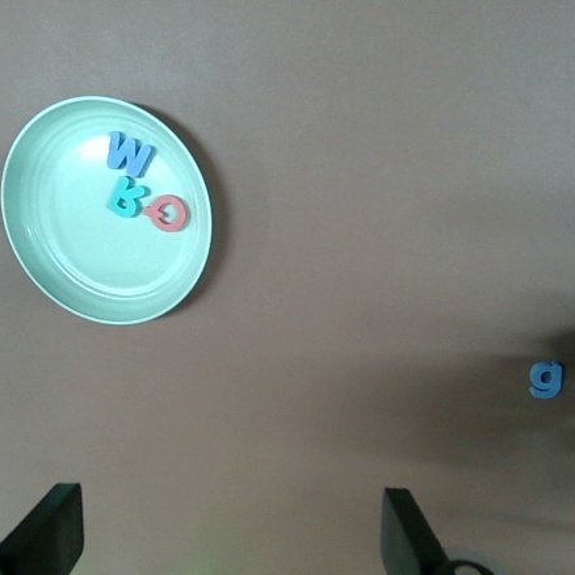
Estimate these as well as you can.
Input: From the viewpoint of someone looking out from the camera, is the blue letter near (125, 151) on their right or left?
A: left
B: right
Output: A
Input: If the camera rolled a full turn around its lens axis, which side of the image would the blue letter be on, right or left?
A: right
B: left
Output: B
